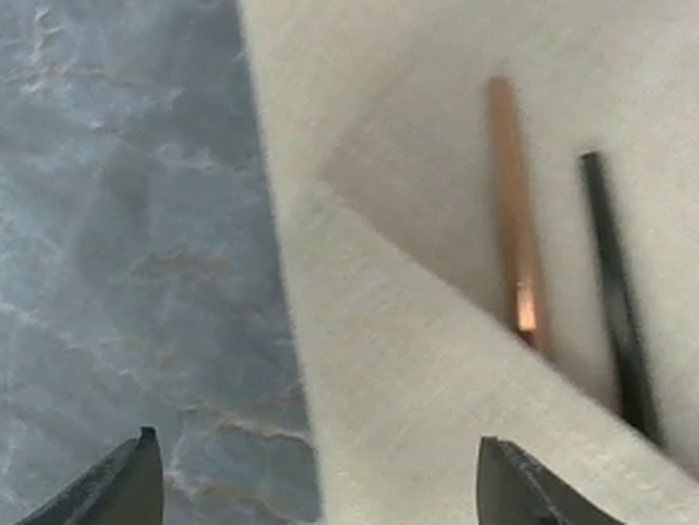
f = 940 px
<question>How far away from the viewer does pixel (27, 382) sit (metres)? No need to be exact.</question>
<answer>0.26 metres.</answer>
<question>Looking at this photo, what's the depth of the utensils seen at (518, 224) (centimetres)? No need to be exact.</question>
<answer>20 centimetres.</answer>
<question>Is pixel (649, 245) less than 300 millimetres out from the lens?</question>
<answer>Yes.</answer>
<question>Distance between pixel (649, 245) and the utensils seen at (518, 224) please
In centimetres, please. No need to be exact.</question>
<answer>3 centimetres.</answer>
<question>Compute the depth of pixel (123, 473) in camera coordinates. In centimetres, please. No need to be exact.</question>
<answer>12 centimetres.</answer>
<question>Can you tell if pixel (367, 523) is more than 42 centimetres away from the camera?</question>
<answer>No.</answer>
